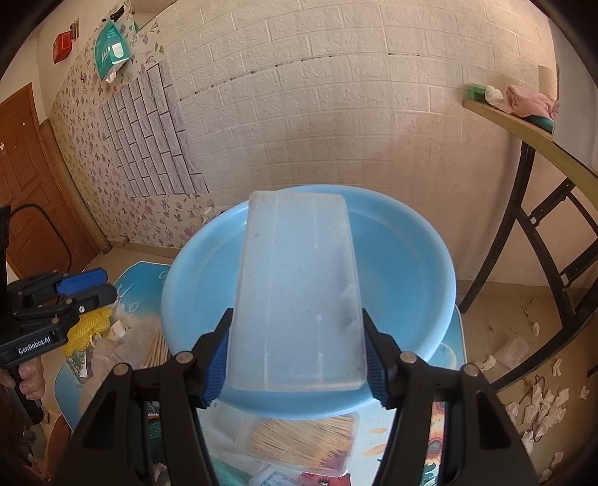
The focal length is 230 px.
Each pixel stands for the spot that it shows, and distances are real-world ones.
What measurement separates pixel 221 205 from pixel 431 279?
870 millimetres

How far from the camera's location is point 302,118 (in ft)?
1.850

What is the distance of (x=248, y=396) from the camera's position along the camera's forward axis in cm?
10.7

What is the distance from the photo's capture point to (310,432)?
0.146m

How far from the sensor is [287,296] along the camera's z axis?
0.346ft

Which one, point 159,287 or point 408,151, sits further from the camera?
point 408,151

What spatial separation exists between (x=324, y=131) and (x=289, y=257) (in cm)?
57.4

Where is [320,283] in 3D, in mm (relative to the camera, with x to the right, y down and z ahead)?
(11, 15, 109)

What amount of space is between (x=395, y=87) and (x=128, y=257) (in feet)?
6.285

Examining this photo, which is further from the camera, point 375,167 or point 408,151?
point 375,167

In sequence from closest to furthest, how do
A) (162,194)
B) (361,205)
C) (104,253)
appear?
1. (361,205)
2. (162,194)
3. (104,253)

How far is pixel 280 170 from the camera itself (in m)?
0.705

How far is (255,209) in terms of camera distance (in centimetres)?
13.6

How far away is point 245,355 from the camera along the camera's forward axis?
89 mm

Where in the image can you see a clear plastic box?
(299, 292)

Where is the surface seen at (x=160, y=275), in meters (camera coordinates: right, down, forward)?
(-0.241, 0.041, 0.357)

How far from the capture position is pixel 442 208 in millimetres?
598

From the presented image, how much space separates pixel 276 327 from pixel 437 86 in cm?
63.3
